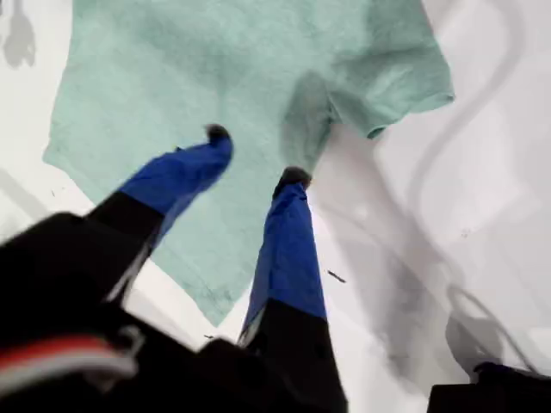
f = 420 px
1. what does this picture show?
a robot gripper with blue-wrapped fingers is held over a light green piece of clothing on a white surface.
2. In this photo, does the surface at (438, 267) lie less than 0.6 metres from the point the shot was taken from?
Yes
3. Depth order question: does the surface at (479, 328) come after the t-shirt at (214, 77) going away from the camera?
No
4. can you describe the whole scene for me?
a pale green garment, which looks like a t-shirt, lies on a white surface with a few small dark marks or bits on it. a black gripper with two blue-covered, dark-tipped fingers reaches in from the bottom left, with a blurry red and white cable or strip near it. shadows fall across the surface, and part of another dark object shows at the lower right.
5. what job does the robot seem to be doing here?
it looks like it's handling a piece of clothing, maybe to fold or flatten it.
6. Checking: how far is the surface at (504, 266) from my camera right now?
0.264 metres
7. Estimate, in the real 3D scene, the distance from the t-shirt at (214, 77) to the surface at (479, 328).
0.260 metres
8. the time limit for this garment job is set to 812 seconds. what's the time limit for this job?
it's 812 seconds.
